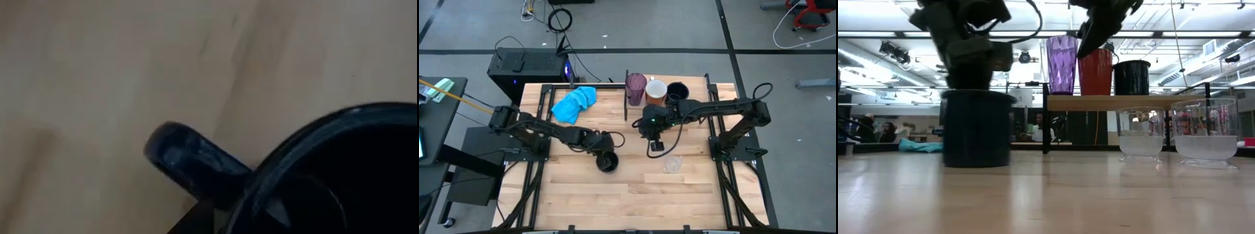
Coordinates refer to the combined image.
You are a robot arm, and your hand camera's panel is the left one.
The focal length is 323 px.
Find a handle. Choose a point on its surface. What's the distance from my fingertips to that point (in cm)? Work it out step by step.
Where the fingertips would meet: pixel (228, 219), depth: about 11.0 cm
Handle: pixel (195, 162), depth: about 10.1 cm
Forward = object depth - fingertip depth = 10.1 - 11.0 = -0.9 cm
Right of the fingertips: about -1.1 cm
Down from the fingertips: about -1.9 cm
Straight-line distance = sqrt(forward^2 + right^2 + down^2) = sqrt((-0.9)^2 + (-1.1)^2 + (-1.9)^2) = 2.4 cm
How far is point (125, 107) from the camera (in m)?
0.16
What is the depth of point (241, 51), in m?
0.17
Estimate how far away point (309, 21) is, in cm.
18.3
